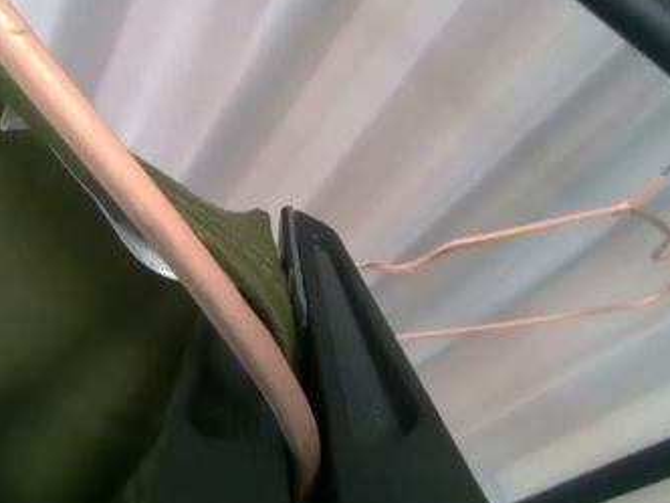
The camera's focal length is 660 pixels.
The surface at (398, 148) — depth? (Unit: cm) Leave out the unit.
119.1
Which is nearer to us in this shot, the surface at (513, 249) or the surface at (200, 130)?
surface at (513, 249)
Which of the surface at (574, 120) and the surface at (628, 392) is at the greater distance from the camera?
surface at (628, 392)
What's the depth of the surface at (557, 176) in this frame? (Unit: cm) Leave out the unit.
109.2
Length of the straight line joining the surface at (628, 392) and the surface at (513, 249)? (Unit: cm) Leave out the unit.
34.4
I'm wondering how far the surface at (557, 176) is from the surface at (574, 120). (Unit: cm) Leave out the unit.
9.5
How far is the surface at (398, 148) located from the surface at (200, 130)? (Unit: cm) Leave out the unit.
42.8
